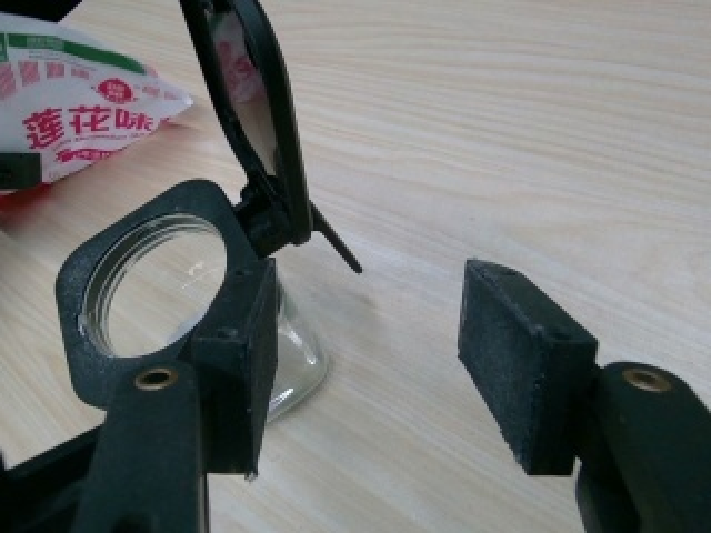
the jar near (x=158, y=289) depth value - 26.8 cm
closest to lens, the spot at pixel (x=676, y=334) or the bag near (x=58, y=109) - The spot at pixel (x=676, y=334)
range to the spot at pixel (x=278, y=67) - 9.4 cm
